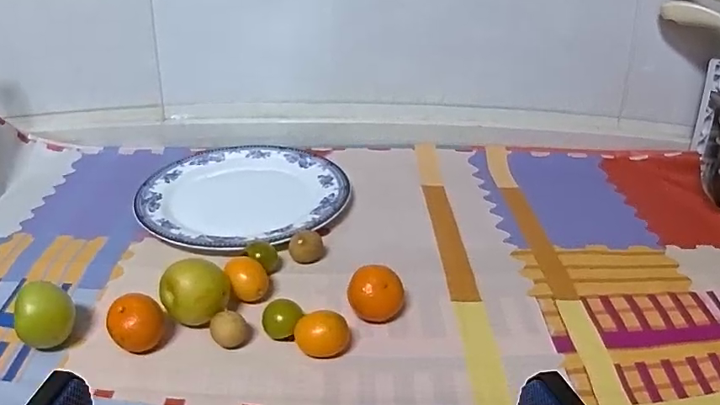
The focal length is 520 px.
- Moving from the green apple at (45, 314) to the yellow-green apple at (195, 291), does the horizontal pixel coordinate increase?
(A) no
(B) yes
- (B)
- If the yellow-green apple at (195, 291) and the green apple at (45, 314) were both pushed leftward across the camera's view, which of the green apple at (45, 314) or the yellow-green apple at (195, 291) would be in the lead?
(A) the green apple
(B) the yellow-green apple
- (A)
